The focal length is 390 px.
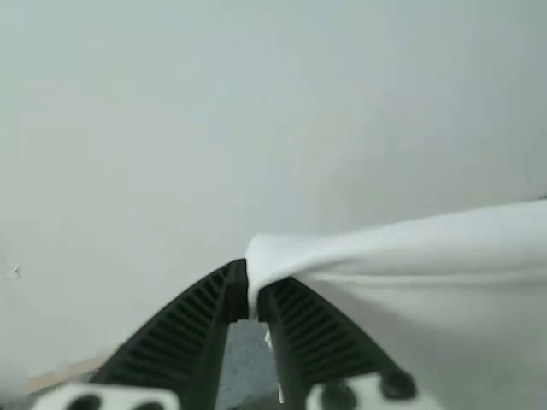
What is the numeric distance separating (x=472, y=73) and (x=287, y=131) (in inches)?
7.94

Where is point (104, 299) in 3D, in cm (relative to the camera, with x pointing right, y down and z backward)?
(-22.1, 12.4, -51.1)

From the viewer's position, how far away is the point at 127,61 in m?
0.364

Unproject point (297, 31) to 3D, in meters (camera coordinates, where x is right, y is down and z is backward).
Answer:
(0.025, -0.166, -0.369)

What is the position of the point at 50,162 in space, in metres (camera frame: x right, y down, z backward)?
(-0.230, -0.045, -0.402)

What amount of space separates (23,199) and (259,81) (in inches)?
11.14

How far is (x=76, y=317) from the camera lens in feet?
1.723

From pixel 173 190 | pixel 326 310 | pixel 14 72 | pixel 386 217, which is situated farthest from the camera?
pixel 386 217

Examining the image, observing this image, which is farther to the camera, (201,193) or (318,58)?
(201,193)

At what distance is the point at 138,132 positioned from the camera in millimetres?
399

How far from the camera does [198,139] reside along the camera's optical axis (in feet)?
1.347

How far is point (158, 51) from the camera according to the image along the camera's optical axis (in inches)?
14.31

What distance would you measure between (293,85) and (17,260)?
0.379 m

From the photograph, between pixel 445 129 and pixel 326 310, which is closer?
pixel 326 310

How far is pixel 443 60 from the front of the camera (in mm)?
395

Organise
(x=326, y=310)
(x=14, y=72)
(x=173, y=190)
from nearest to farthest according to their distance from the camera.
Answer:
(x=326, y=310)
(x=14, y=72)
(x=173, y=190)

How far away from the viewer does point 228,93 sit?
391 millimetres

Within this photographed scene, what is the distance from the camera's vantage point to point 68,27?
1.127 ft

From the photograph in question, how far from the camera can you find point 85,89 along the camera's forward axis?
0.371 metres

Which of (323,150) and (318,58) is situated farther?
(323,150)

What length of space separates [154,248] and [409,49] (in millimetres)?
361

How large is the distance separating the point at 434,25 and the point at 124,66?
0.989ft

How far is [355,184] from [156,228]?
24.3cm
